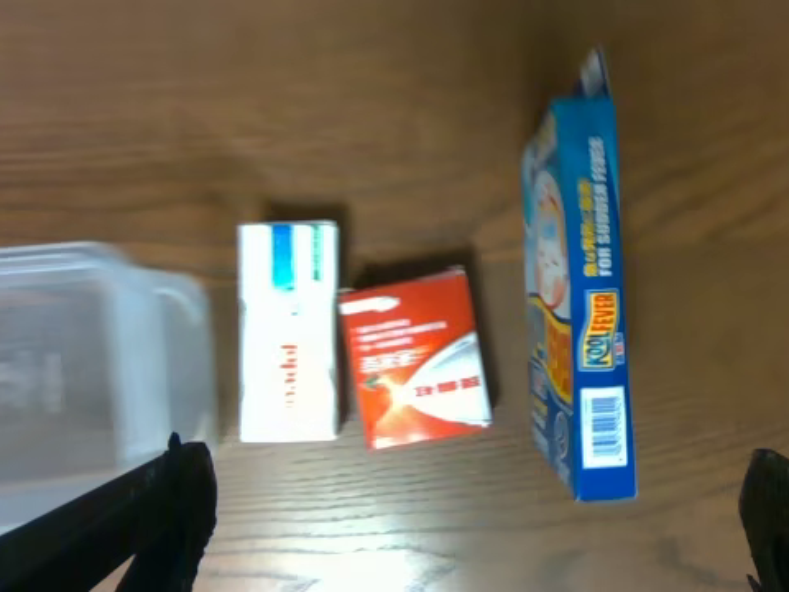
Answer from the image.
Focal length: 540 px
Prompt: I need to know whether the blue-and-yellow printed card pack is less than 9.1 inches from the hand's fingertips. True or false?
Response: True.

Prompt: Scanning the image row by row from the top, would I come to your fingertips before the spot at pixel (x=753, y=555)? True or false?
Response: True.

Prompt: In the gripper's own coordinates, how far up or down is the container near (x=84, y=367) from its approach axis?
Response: Down: 3.9 inches.

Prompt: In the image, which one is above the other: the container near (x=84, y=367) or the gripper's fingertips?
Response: The container near (x=84, y=367).

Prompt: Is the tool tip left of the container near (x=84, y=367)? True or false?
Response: False.

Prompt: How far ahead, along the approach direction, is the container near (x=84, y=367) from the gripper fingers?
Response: Roughly 7.6 inches.

